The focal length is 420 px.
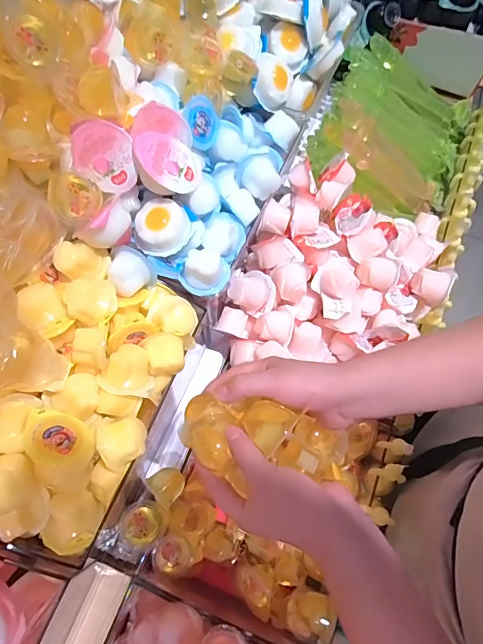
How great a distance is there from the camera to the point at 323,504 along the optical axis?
1.098ft

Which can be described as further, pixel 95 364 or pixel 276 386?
pixel 95 364

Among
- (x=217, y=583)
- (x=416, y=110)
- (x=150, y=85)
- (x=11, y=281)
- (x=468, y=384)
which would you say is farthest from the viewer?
(x=416, y=110)

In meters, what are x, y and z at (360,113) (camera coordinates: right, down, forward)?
(0.184, -0.323, 0.646)

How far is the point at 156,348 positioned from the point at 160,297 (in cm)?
6.9

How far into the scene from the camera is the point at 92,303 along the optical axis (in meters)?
0.441

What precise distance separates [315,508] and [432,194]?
23.58 inches

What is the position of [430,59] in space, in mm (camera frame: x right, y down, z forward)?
(336, -467, 740)

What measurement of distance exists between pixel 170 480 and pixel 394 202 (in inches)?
22.66

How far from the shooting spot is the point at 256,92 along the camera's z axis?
0.559m

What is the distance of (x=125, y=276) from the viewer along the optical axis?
45.2 centimetres

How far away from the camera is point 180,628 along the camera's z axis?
1.523ft

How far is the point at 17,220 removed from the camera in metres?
0.401

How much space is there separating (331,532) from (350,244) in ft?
1.260

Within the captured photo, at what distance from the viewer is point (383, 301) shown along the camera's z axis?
0.580m

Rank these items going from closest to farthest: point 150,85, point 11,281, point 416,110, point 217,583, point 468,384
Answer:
1. point 468,384
2. point 11,281
3. point 150,85
4. point 217,583
5. point 416,110

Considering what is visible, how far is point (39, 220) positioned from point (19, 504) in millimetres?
276

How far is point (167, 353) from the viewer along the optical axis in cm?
45.5

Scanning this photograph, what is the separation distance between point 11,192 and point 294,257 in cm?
34.7

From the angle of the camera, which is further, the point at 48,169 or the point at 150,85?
the point at 150,85

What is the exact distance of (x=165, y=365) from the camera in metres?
0.454

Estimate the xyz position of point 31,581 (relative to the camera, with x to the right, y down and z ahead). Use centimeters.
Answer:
(-19.2, 23.8, 38.2)

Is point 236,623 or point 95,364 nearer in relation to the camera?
point 95,364
